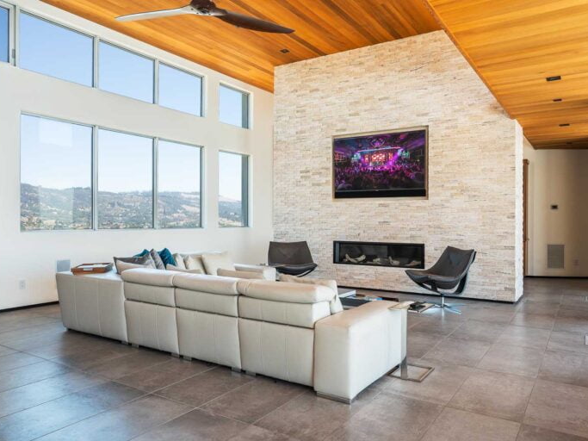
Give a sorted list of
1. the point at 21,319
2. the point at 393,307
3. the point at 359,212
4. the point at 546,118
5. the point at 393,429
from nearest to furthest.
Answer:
the point at 393,429 < the point at 393,307 < the point at 21,319 < the point at 546,118 < the point at 359,212

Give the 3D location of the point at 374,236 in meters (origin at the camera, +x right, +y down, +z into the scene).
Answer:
(1.41, 0.28, 7.95)

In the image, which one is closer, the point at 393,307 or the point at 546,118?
the point at 393,307

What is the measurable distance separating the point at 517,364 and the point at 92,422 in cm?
334

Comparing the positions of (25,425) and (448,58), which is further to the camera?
(448,58)

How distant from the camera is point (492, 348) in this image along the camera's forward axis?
442 cm

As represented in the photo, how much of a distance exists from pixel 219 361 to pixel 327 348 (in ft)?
3.61

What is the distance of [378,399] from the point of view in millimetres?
3154

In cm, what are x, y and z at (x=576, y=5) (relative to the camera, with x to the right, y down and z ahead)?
(202, -153, 323)

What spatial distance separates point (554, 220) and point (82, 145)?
9.51 meters

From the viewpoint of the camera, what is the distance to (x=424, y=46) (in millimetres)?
7377

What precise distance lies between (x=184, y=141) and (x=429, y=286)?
505 centimetres

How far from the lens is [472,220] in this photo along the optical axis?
23.1 feet

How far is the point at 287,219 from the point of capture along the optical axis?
897 cm

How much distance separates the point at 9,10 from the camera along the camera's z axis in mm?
6114

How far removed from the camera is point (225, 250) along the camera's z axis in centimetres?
939

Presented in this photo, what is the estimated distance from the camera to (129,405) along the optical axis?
3067 millimetres

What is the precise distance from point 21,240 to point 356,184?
526 cm

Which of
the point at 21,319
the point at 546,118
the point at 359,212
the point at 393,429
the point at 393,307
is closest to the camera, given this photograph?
the point at 393,429

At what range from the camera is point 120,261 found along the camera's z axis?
5.13m

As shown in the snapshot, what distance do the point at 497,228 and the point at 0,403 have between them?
249 inches

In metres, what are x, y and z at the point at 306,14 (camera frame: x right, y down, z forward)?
(0.17, -2.93, 6.53)

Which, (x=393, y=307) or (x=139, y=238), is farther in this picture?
(x=139, y=238)
